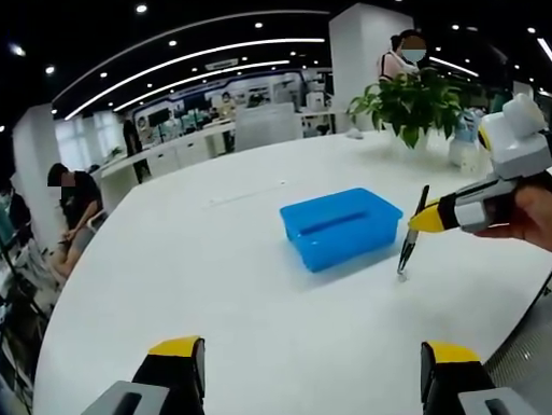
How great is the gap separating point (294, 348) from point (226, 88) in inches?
211.94

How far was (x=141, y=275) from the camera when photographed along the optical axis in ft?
1.258

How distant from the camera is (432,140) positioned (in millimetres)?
925

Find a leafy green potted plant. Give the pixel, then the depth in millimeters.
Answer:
(410, 102), 523 millimeters

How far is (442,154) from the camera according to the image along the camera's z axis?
2.359 feet

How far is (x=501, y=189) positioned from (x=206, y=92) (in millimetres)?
5445

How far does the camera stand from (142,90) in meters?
4.113

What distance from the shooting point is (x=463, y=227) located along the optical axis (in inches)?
6.64

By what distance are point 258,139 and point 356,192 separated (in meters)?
1.275

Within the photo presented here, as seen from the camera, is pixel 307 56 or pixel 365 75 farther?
pixel 307 56

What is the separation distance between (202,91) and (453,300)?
5.474 metres

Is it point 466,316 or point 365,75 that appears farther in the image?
point 365,75

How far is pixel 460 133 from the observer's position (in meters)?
0.555

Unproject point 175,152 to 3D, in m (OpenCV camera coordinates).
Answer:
(-1.180, -0.648, 2.422)

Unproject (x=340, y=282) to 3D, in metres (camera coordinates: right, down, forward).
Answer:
(0.086, 0.102, 0.287)

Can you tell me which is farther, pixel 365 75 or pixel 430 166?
pixel 365 75

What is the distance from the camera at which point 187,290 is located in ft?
1.075

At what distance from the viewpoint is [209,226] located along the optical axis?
494 millimetres
